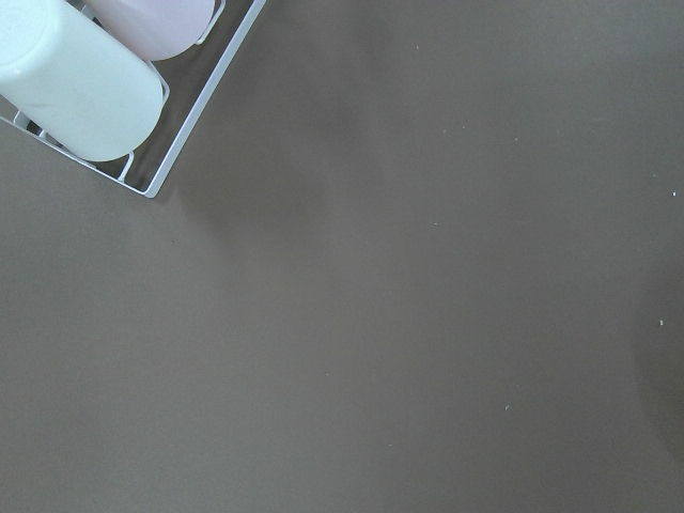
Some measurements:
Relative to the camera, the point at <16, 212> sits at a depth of 404 mm.
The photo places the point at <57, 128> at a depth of 293 mm.
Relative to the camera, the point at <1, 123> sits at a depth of 414 mm.
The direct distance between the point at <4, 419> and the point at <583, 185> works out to 482 mm.
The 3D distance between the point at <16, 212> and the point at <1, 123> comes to 79 mm.
